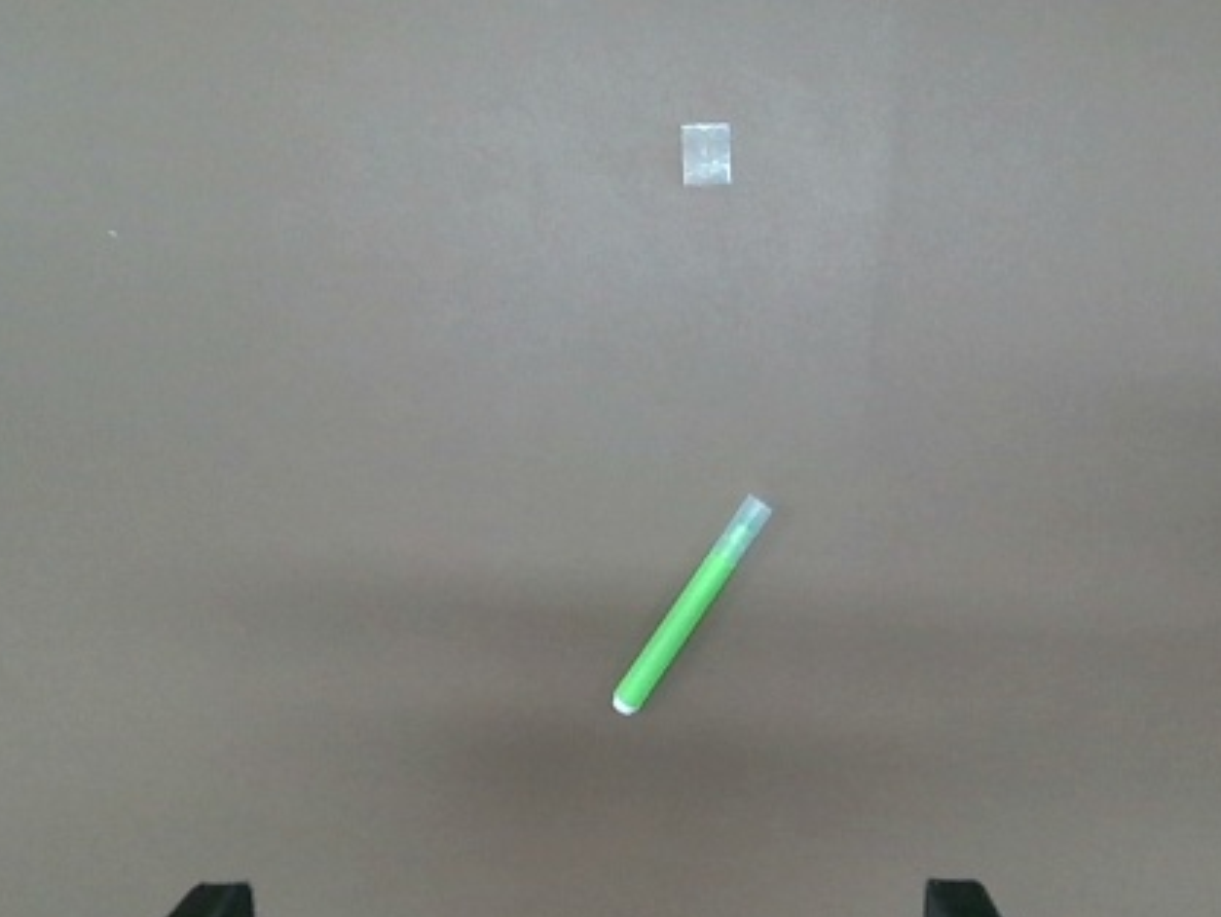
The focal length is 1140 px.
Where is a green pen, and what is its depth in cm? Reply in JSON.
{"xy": [696, 597], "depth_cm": 57.8}
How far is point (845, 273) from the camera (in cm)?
56.7
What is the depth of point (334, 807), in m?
0.602
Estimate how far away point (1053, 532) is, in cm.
58.3
